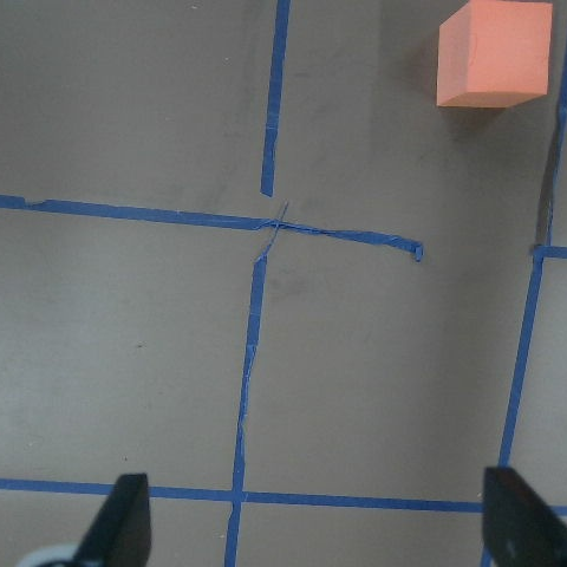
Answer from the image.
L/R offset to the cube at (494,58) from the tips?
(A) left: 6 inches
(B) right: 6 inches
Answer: B
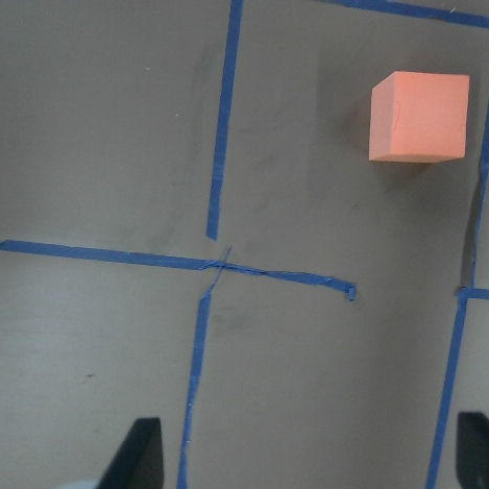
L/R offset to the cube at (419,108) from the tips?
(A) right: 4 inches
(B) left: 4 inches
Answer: A
